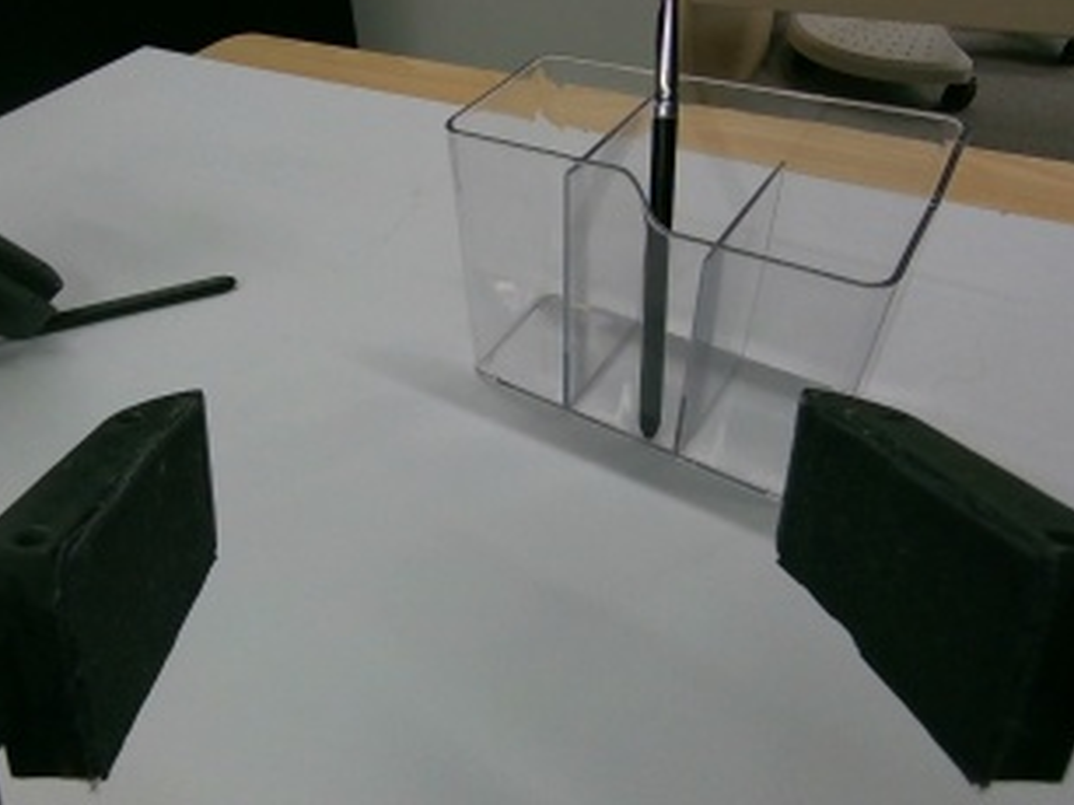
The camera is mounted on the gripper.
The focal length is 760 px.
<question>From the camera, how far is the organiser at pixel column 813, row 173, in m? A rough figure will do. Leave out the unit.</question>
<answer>0.22</answer>
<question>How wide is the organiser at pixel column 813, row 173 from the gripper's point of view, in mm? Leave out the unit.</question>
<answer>124</answer>
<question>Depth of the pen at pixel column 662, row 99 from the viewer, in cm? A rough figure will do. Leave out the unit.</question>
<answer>23</answer>
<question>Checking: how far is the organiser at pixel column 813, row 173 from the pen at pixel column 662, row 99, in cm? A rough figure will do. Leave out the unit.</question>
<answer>5</answer>
